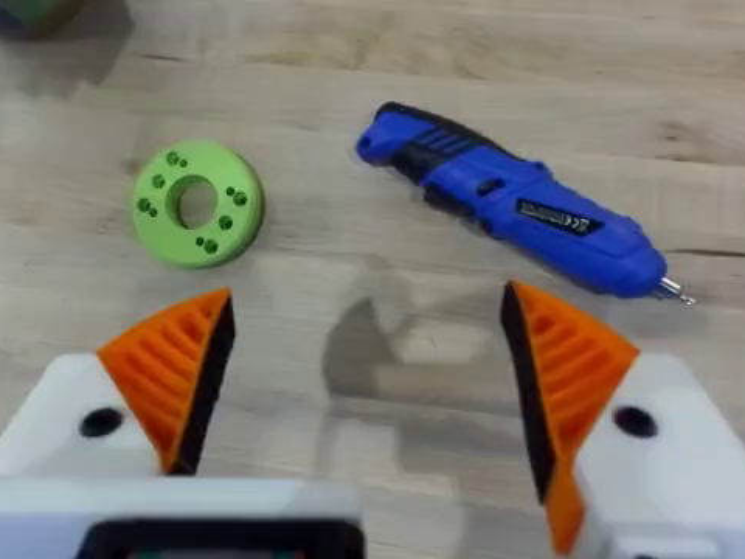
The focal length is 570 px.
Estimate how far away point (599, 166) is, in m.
0.378
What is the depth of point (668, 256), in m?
0.368
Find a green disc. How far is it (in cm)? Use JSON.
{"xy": [197, 202], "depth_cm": 40.7}
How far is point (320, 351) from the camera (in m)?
0.390
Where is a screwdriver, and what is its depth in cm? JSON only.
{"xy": [516, 197], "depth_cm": 34.2}
